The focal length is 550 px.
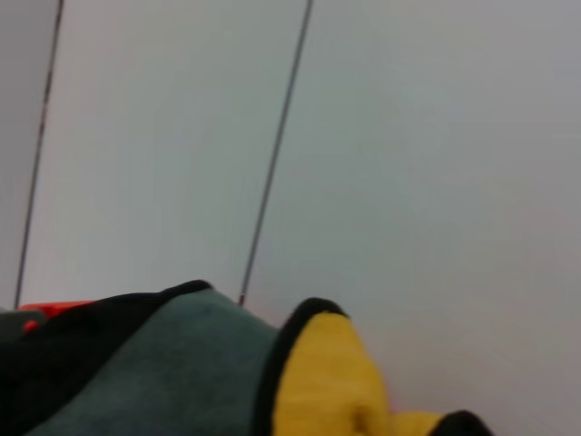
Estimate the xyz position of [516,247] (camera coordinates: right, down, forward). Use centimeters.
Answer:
(11.9, 1.5, 29.8)

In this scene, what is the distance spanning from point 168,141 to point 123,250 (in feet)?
0.412

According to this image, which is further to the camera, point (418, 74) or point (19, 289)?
point (19, 289)

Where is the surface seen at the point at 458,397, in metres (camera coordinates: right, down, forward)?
(0.093, 0.102, 0.317)

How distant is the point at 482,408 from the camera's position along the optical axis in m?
0.307

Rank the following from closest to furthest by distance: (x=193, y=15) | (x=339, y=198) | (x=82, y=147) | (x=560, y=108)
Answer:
(x=560, y=108)
(x=339, y=198)
(x=193, y=15)
(x=82, y=147)

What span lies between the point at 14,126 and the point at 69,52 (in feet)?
0.359

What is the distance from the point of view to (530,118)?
0.961ft

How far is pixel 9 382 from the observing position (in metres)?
0.247

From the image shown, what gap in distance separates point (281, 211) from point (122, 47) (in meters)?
0.265

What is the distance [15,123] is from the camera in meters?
0.635

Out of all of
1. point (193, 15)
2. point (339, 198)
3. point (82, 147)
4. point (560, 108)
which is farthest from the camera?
point (82, 147)

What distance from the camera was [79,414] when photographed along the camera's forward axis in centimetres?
23.8

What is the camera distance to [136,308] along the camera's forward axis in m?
0.286

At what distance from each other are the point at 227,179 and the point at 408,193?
0.539ft

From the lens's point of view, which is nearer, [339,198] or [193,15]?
[339,198]

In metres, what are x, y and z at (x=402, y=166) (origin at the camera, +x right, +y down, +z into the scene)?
(0.066, -0.033, 0.341)

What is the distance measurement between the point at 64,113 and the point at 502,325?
1.715 ft

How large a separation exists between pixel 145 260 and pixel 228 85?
0.612ft

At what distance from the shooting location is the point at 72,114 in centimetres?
61.1

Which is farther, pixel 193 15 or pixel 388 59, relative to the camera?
pixel 193 15

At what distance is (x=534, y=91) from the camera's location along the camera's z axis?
0.957 ft

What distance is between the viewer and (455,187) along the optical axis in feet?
1.048
